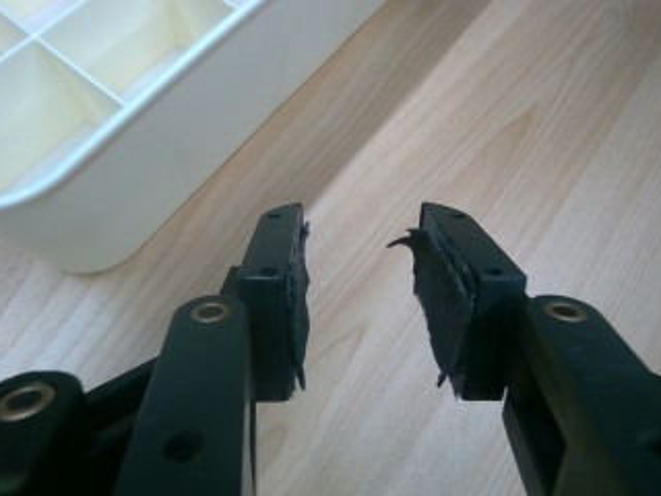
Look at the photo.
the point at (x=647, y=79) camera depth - 25 cm
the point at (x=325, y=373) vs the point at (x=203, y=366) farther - the point at (x=325, y=373)
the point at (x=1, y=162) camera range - 17 cm
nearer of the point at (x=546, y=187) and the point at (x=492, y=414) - the point at (x=492, y=414)
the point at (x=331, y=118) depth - 21 cm
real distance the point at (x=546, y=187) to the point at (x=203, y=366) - 20 cm
